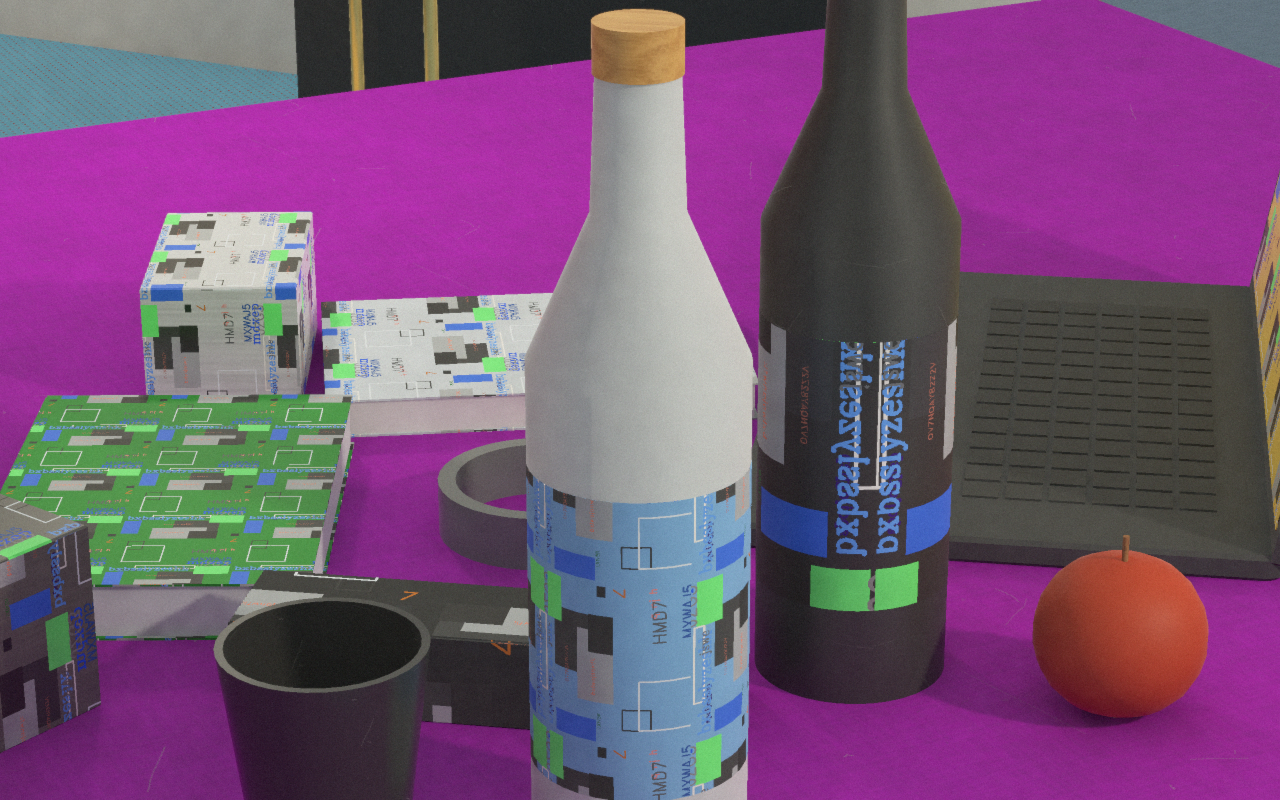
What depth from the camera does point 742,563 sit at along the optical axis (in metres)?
1.012

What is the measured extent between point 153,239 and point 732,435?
0.787 metres

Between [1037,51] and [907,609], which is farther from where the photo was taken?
[1037,51]

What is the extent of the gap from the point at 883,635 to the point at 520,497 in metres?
0.252

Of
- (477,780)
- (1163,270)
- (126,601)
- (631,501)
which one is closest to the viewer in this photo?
(631,501)

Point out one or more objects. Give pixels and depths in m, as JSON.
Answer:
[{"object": "bottle", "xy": [638, 467], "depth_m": 0.975}, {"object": "book", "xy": [188, 498], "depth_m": 1.299}]

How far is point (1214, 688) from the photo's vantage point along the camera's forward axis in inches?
46.68

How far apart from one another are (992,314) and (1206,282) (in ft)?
0.504

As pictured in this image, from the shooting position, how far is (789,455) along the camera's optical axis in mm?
1147

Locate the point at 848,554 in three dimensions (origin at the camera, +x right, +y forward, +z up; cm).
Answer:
(8.0, 115.0, -5.9)

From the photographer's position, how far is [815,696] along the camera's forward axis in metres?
1.176

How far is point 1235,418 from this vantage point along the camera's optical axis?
4.655 ft

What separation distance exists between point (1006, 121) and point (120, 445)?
76.4 cm

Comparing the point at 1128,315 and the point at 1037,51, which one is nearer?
the point at 1128,315

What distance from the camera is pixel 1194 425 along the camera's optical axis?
4.620ft

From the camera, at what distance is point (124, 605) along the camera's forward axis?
122.3 centimetres

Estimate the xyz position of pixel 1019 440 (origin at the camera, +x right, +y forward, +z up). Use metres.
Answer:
(0.175, 1.391, -0.019)

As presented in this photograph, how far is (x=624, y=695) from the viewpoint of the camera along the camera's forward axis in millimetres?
1005
